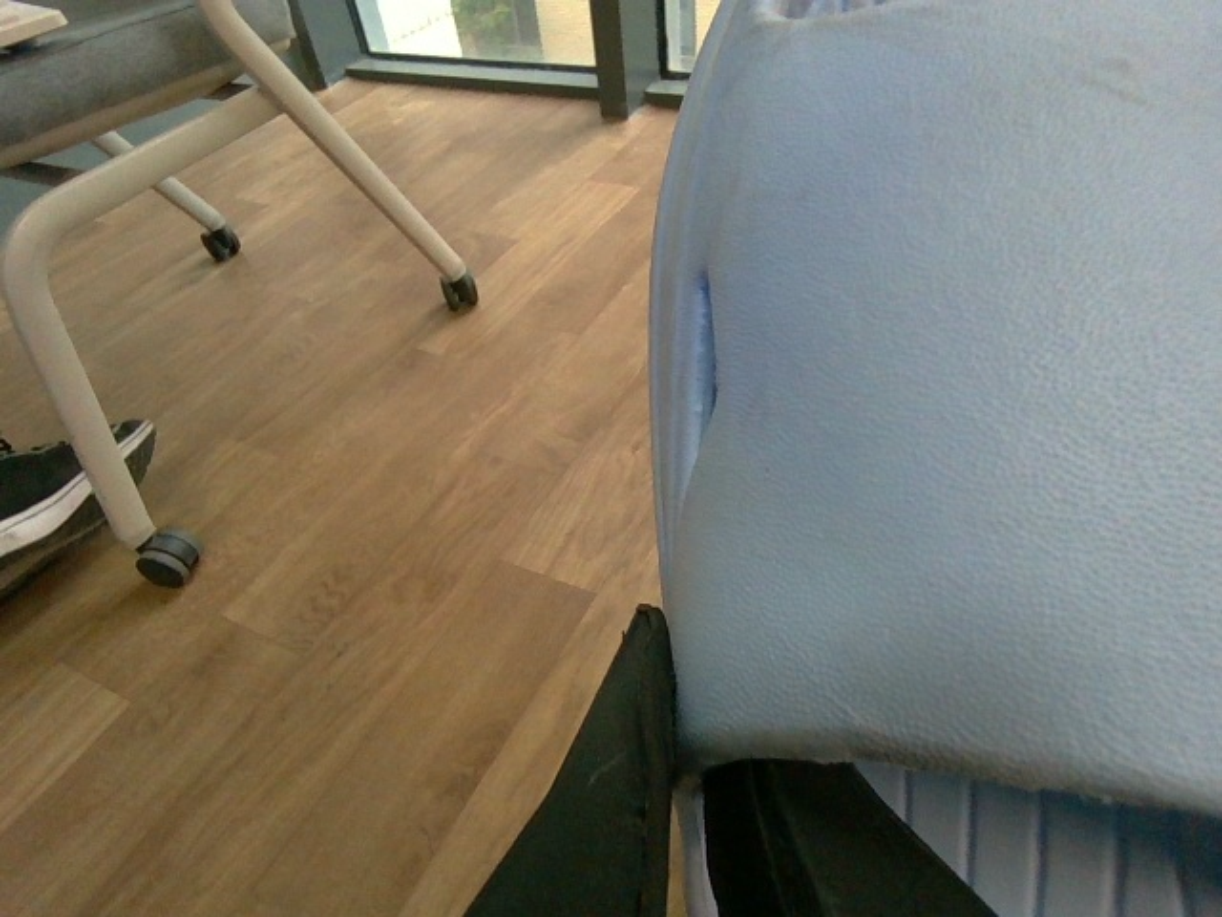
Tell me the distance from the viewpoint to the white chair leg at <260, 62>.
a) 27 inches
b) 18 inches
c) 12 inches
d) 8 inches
a

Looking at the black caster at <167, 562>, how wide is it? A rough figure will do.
2 inches

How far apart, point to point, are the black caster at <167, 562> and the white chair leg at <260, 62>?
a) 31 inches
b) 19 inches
b

